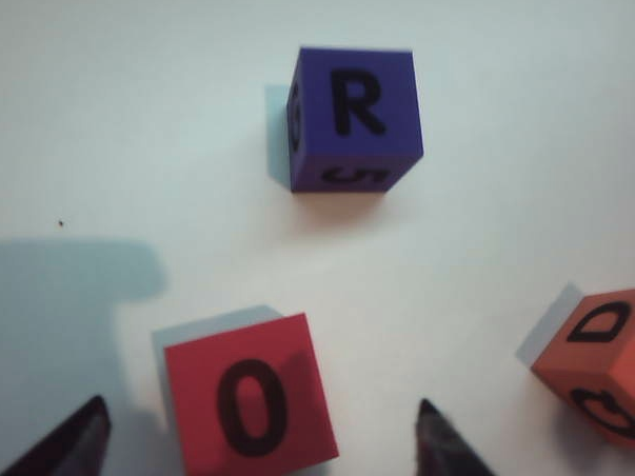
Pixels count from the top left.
1. A person stands in front of the camera, facing it. Which of their hands, right or left, is farther from the orange block at (587,364)?
Right.
2. Counting objects from the left edge of the photo, would the red block at (247,392) be counted before the purple block at (353,112)?
Yes.
3. The red block at (247,392) is not as close as the purple block at (353,112) to which side edge of the photo, left or right?
Right.
